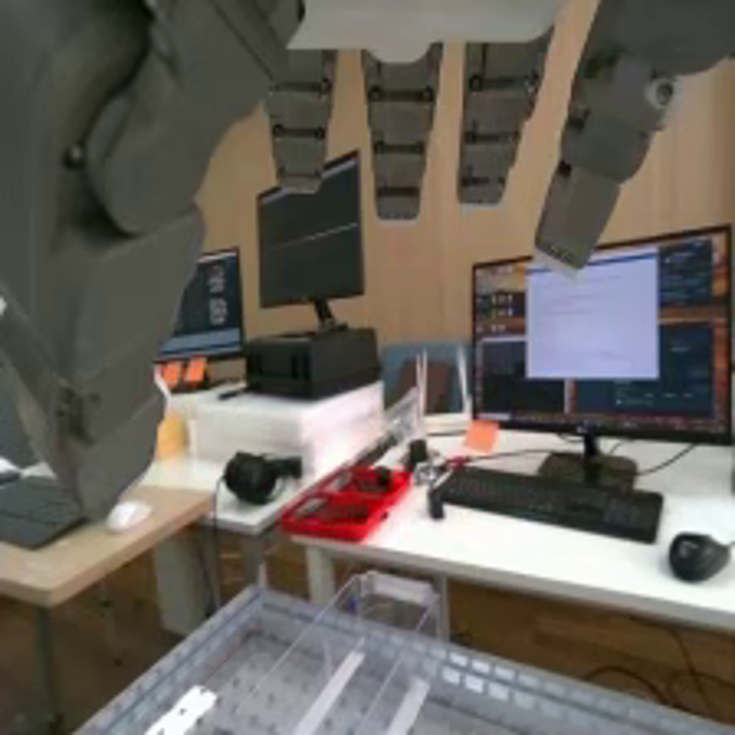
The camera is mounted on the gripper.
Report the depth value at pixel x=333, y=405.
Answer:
133.4 cm.
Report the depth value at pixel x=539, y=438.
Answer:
129.0 cm.
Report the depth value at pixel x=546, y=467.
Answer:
107.2 cm.
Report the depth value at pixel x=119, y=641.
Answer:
205.4 cm.
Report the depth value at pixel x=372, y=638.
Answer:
49.6 cm.
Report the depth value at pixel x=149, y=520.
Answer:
98.8 cm.
